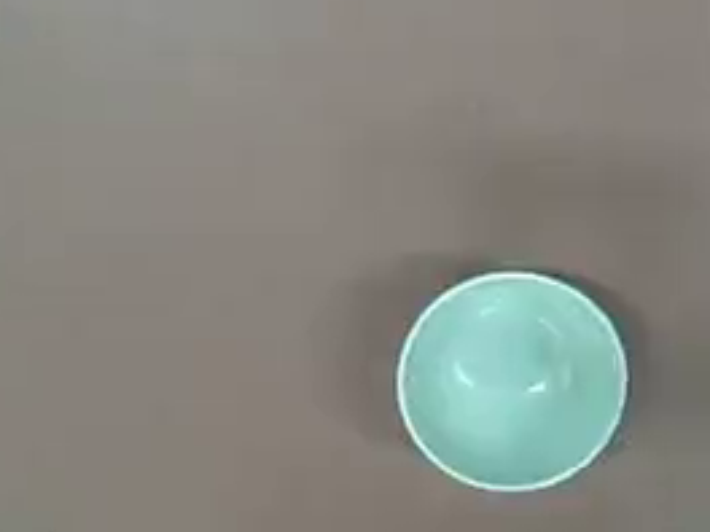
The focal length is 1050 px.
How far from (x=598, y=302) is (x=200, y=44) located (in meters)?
0.27

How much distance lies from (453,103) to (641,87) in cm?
10.4

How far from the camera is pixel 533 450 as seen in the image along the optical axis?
57.2 centimetres

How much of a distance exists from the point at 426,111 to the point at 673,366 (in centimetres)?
20.5

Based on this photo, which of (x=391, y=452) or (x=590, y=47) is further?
(x=391, y=452)

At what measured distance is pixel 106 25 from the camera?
0.58 metres

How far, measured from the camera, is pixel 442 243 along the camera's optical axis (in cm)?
59.1

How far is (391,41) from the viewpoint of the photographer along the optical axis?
57.2 centimetres

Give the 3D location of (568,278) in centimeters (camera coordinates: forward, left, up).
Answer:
(59.0, -12.2, -0.7)

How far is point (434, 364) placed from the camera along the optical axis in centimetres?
58.0

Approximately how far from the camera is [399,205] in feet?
1.93

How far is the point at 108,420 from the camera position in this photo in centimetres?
62.8

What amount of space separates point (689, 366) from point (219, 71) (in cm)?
31.6

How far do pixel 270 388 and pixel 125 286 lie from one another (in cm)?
10.2

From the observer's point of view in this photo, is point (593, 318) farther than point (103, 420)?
No

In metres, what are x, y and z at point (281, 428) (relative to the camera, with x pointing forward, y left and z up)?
(0.620, 0.042, -0.095)

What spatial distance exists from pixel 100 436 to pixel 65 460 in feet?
0.09

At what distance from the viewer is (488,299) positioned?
57.2 cm

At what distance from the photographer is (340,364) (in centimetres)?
61.0

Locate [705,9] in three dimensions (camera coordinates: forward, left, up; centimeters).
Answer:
(55.4, -19.2, 14.1)

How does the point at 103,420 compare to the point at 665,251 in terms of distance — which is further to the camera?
the point at 103,420
